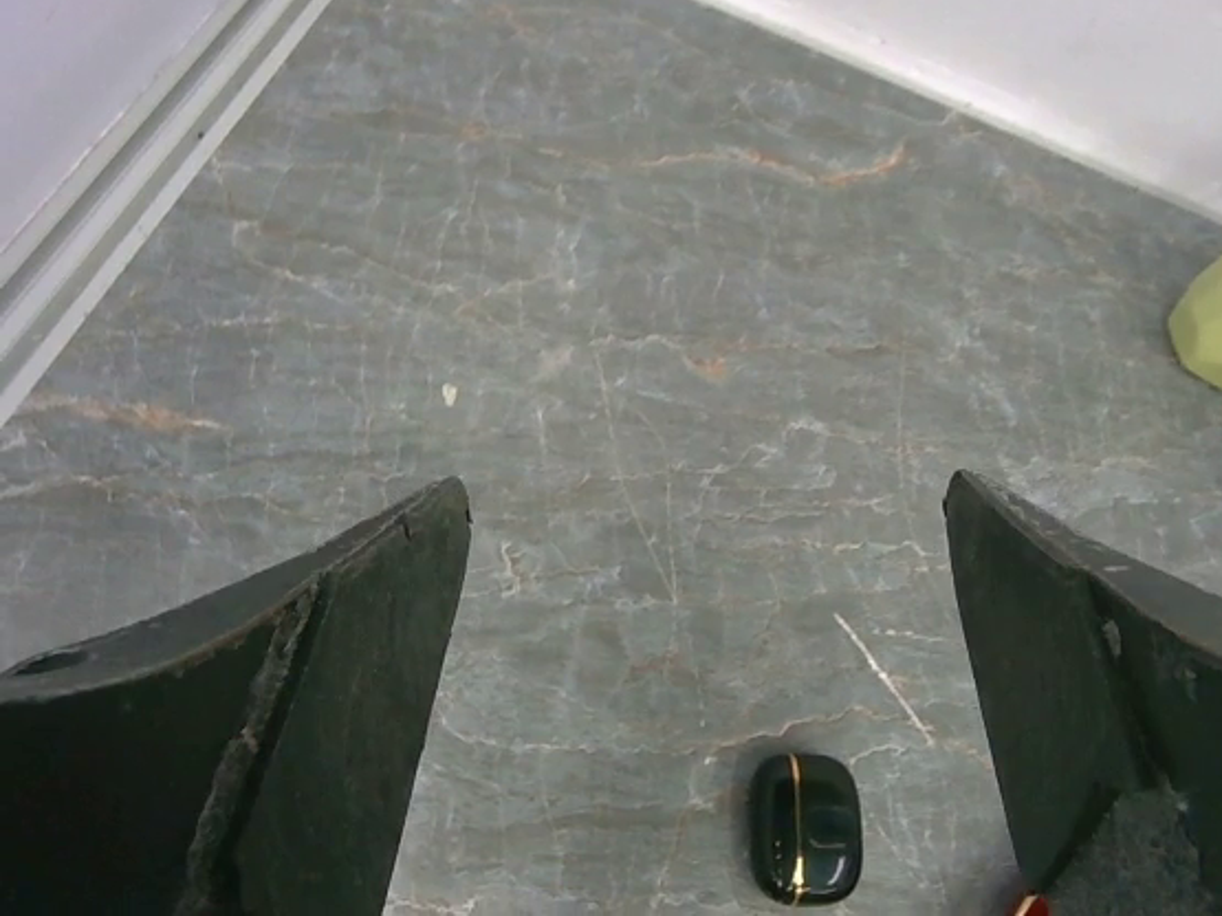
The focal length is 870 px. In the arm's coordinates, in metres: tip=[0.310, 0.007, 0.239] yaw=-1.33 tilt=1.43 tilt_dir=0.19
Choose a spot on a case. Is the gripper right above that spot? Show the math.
Case: pixel (804, 829)
Where the gripper would land: (550, 726)
Offset right in the image ≈ 0.095 m
Offset up in the image ≈ -0.037 m
Image right, in the arm's axes = (cos(yaw), sin(yaw)) = (cos(-1.33), sin(-1.33)) = (0.238, -0.971)
Image up, in the arm's axes = (-sin(yaw), cos(yaw)) = (0.971, 0.238)
Move = offset right × image right + offset up × image up = 0.095 × (0.238, -0.971) + (-0.037) × (0.971, 0.238) = (-0.013, -0.101) m
Goal = tip + move = (0.310, 0.007) + (-0.013, -0.101) = (0.297, -0.094) m
Length of the move = √((-0.013)² + (-0.101)²) = 0.102 m
Lined up (within 0.02 m)? 0.102 ≥ 0.02, so no
